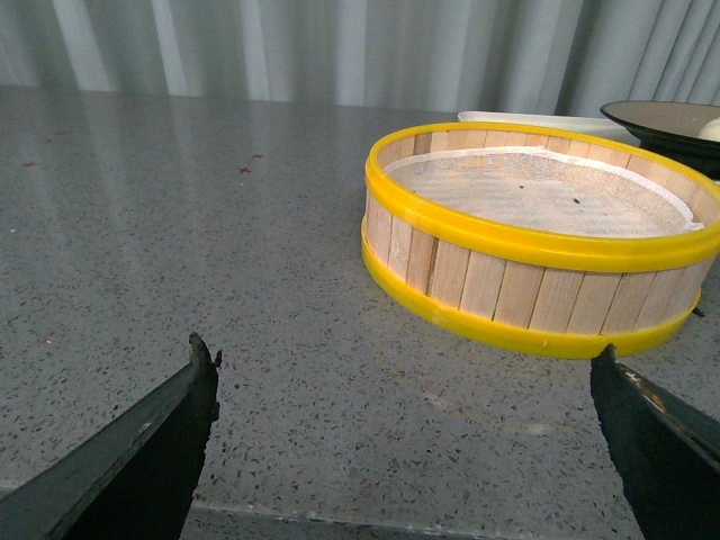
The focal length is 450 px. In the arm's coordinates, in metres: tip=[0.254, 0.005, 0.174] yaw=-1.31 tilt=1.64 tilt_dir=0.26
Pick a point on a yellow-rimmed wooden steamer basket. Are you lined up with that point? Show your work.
Yellow-rimmed wooden steamer basket: at (543, 291)
Spot straight below the gripper: below the picture
Error right in the picture ≈ 0.078 m
Error up in the picture ≈ 0.101 m
Picture right, in the arm's axes = (cos(yaw), sin(yaw)) = (cos(-1.31), sin(-1.31)) = (0.258, -0.966)
Picture up, in the arm's axes = (-sin(yaw), cos(yaw)) = (0.966, 0.258)
Move = error right · picture right + error up · picture up = 0.078 · (0.258, -0.966) + 0.101 · (0.966, 0.258) = (0.118, -0.049) m
Goal = tip + move = (0.254, 0.005) + (0.118, -0.049) = (0.372, -0.044) m
Length of the move = √(0.118² + (-0.049)²) = 0.128 m
Lined up (within 0.02 m)? 0.128 ≥ 0.02, so no
